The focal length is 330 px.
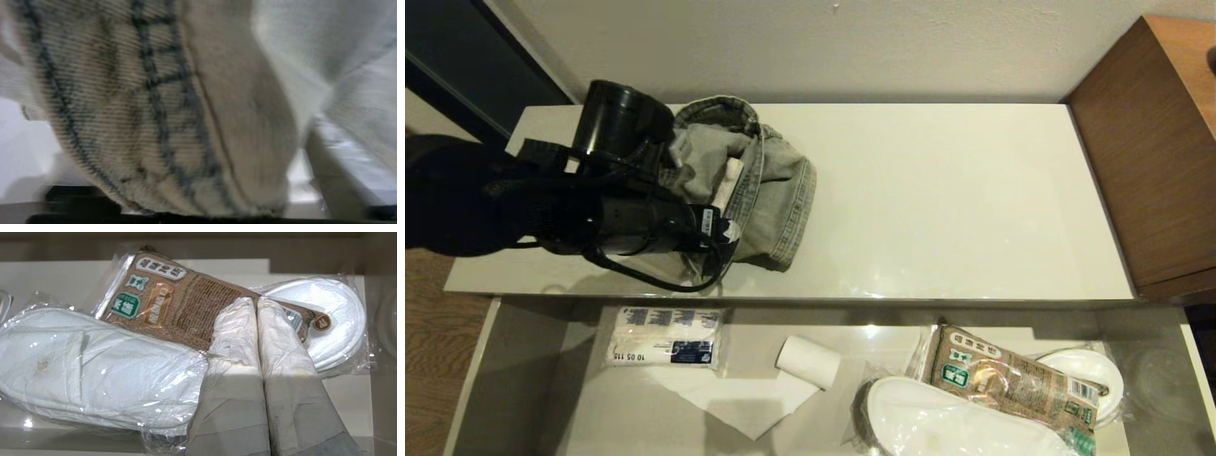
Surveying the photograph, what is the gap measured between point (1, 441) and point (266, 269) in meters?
0.413

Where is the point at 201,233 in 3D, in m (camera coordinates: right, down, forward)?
(0.005, -0.150, 0.445)

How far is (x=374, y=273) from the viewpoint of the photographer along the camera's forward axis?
15.41 inches

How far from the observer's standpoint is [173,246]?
1.533ft

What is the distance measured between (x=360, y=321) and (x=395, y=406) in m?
0.104

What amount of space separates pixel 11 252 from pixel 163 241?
22.1 centimetres

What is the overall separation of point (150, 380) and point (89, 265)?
23.9cm

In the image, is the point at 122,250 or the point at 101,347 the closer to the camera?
the point at 101,347

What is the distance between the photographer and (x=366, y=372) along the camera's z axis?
411 millimetres

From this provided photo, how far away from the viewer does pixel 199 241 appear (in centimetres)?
46.2

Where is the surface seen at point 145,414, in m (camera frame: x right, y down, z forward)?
(-0.048, 0.064, 0.313)

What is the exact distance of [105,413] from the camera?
32.2cm

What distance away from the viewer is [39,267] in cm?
48.5

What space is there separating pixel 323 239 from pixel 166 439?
0.330 m

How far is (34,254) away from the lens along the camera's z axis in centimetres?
48.9

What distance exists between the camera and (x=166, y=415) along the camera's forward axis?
310 millimetres

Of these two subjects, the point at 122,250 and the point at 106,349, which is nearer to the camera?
the point at 106,349

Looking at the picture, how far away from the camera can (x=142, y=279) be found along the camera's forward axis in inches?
16.03

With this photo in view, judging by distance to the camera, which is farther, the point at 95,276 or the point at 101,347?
the point at 95,276

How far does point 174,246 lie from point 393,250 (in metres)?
0.280

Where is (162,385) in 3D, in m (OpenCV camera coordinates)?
(-0.033, 0.039, 0.318)
